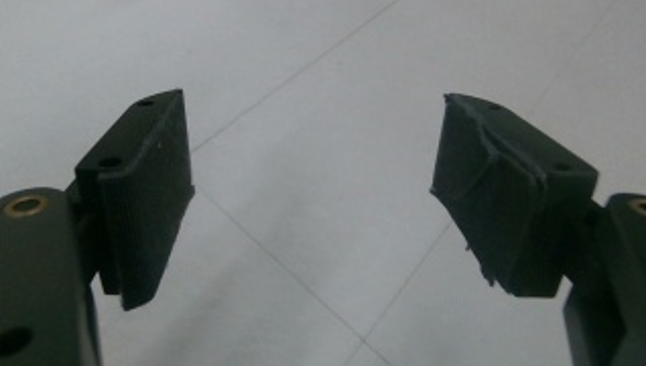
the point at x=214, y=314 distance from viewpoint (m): 0.142
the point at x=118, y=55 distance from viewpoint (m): 0.186
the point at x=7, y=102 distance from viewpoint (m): 0.162
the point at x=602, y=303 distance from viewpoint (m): 0.074
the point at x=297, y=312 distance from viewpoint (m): 0.149
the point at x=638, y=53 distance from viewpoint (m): 0.266
